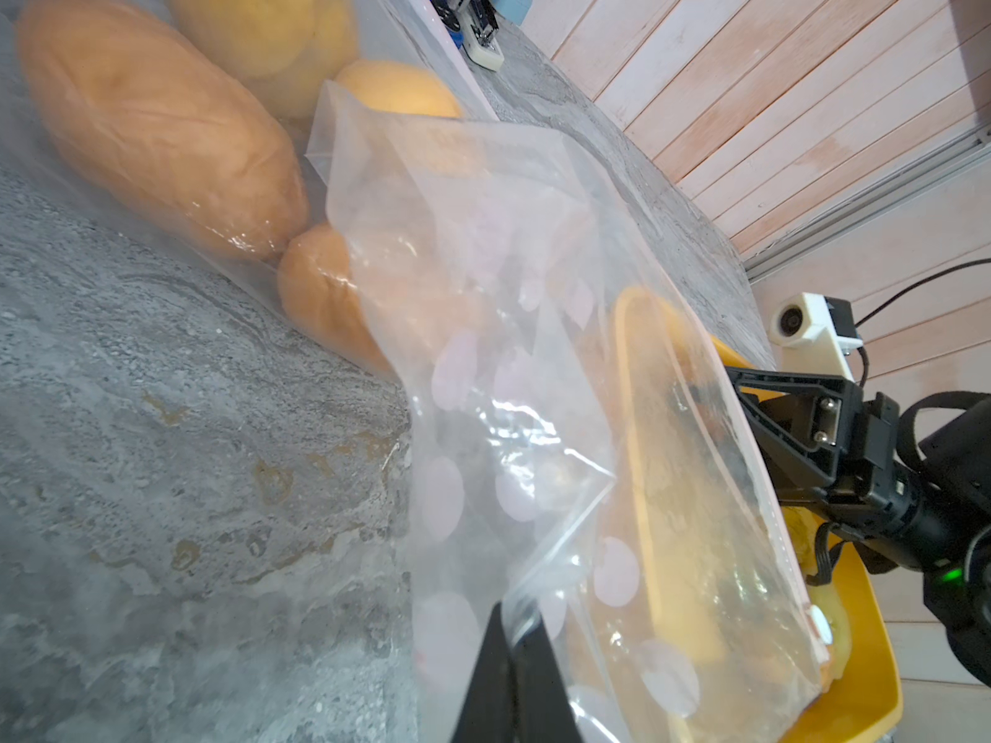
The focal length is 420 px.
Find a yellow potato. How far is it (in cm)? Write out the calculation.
Position in the image: (152, 122)
Endpoints: (105, 187), (209, 62)
Apparent span = sqrt((209 - 105)^2 + (187 - 62)^2) = 163 px
Real span: about 5.2 cm
Depth = focal length * real span / apparent span = 420 * 5.2 / 163 = 13.4 cm
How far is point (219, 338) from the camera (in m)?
0.163
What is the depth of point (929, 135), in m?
0.613
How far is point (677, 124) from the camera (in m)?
0.572
